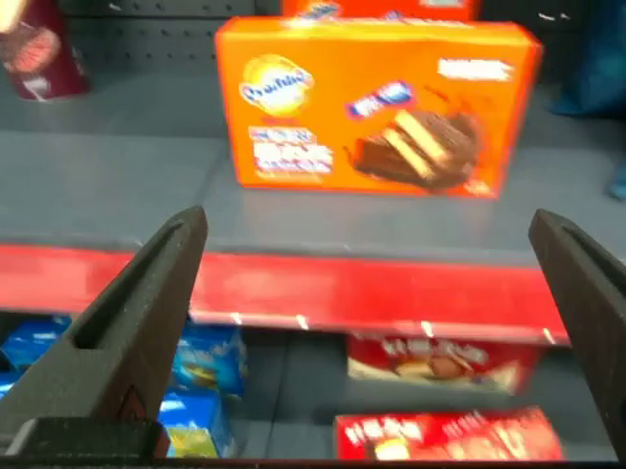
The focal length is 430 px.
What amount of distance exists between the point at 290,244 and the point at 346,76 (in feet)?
0.332

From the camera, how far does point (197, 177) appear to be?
12.38 inches

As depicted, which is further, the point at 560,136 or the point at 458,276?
the point at 560,136

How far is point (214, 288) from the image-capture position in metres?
0.256

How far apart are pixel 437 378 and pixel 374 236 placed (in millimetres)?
433

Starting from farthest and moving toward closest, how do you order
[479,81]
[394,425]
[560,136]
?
1. [394,425]
2. [560,136]
3. [479,81]

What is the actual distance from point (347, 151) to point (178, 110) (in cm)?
21.6

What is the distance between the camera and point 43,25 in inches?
16.00

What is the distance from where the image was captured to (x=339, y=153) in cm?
27.1

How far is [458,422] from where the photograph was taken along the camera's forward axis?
18.21 inches

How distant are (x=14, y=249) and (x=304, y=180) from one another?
0.180 metres

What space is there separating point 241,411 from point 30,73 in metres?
0.472

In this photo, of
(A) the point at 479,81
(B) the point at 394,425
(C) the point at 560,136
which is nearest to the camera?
(A) the point at 479,81

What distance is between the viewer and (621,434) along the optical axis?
0.261ft

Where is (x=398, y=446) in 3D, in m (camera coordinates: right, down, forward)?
(0.092, 0.227, 0.450)

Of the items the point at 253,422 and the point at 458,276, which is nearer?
the point at 458,276

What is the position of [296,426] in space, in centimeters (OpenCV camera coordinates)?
(-2.1, 26.2, 58.3)

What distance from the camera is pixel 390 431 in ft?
1.516

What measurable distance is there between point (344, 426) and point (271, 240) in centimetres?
30.8

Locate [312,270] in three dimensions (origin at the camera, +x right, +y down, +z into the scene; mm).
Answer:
(0, 20, 243)

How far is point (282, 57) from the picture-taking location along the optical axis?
240 millimetres

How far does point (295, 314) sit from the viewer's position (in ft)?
0.831
